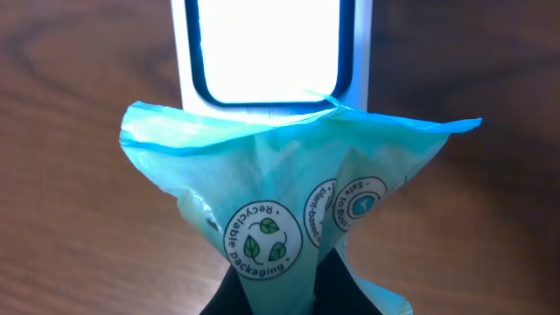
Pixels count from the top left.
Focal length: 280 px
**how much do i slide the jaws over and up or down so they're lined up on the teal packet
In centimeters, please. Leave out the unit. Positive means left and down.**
(+0.0, -4.1)

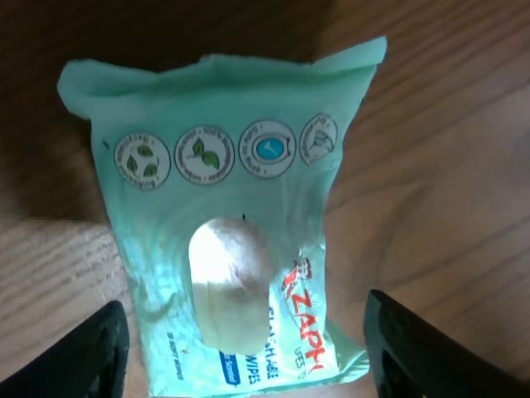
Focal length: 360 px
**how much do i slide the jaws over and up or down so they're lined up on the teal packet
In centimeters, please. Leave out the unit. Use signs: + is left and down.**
(+0.4, -4.9)

